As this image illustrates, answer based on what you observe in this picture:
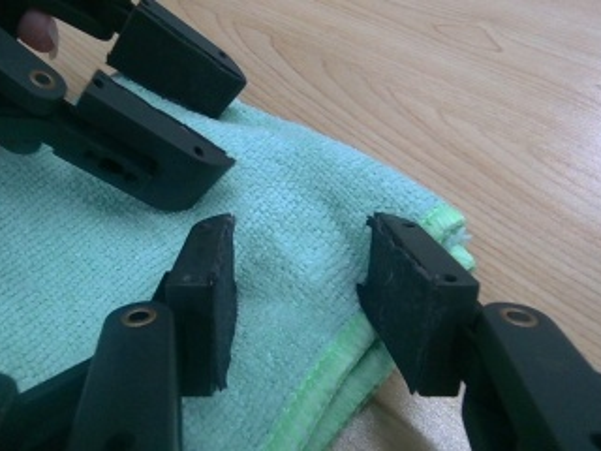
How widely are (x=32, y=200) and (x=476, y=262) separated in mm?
120

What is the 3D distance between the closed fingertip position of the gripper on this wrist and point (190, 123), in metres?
0.058

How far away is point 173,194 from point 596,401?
8.2 cm

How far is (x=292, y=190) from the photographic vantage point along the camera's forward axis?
4.17 inches

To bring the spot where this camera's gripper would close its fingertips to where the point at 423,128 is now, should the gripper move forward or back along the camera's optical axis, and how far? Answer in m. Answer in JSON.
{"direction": "forward", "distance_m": 0.039}

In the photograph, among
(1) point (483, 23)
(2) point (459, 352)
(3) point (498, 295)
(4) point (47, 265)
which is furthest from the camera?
(1) point (483, 23)

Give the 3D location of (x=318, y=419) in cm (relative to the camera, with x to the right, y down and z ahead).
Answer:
(0.3, 3.7, 7.9)

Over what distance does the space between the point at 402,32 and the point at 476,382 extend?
166mm

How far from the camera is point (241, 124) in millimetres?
135

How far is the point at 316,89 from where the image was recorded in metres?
0.165

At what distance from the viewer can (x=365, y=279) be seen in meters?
0.096

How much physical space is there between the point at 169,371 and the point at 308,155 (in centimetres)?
7.3

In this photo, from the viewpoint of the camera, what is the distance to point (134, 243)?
9.6 centimetres

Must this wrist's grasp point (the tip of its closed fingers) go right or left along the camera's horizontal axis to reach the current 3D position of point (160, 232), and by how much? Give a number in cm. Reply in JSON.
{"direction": "left", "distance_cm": 3.4}

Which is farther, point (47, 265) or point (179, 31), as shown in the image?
point (179, 31)

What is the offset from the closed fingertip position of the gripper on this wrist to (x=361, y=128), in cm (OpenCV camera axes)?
(2.2, -4.2, 4.0)

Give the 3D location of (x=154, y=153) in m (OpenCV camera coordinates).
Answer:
(-0.035, -0.017, 0.096)

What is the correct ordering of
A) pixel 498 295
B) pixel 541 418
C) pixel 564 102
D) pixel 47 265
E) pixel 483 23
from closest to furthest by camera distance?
pixel 541 418 → pixel 47 265 → pixel 498 295 → pixel 564 102 → pixel 483 23

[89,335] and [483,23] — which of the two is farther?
[483,23]

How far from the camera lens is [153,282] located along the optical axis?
0.091 m

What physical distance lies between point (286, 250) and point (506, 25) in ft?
0.532

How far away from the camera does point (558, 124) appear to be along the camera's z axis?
0.501ft

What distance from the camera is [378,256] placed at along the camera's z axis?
87mm

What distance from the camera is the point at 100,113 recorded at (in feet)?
0.287

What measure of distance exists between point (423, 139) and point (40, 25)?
12.9 cm

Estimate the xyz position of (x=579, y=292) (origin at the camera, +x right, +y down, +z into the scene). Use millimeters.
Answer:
(75, 18, 117)

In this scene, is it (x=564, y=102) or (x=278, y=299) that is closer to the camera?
(x=278, y=299)
